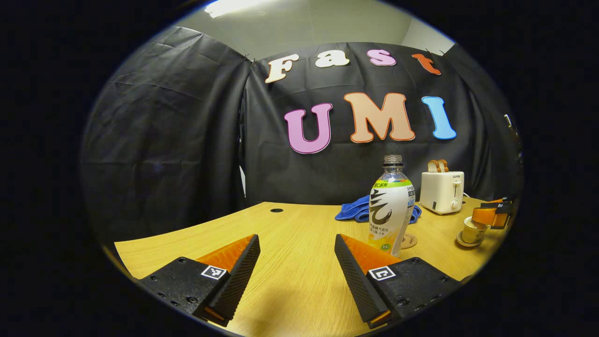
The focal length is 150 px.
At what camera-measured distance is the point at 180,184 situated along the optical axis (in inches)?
22.02

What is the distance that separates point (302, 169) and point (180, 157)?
67.8cm

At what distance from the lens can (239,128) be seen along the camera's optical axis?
0.896m

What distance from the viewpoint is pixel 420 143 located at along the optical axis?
2.016 ft

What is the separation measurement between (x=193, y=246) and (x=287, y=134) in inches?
32.76

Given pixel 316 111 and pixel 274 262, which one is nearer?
pixel 274 262

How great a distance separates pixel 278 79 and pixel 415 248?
127.4cm

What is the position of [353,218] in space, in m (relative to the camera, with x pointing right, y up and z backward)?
(0.178, -0.183, -0.471)

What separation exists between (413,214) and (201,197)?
92.6 centimetres

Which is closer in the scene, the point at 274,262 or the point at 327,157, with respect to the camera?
the point at 274,262

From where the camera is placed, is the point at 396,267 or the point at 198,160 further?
the point at 198,160

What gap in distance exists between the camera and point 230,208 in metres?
0.781

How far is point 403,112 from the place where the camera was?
0.628m

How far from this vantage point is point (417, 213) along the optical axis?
1.240 feet

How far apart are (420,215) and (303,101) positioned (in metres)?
0.925

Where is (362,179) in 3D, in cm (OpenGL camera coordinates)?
(32.9, -4.6, -75.1)

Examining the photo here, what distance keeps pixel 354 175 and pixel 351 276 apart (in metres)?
0.733

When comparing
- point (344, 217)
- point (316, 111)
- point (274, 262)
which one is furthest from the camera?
point (316, 111)

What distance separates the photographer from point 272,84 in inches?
36.66

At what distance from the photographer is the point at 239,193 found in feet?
2.784

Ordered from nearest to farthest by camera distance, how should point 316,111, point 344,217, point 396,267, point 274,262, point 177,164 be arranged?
1. point 396,267
2. point 274,262
3. point 344,217
4. point 177,164
5. point 316,111

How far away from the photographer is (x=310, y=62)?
832mm

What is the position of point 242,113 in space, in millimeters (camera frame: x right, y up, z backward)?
(-405, 451, -911)
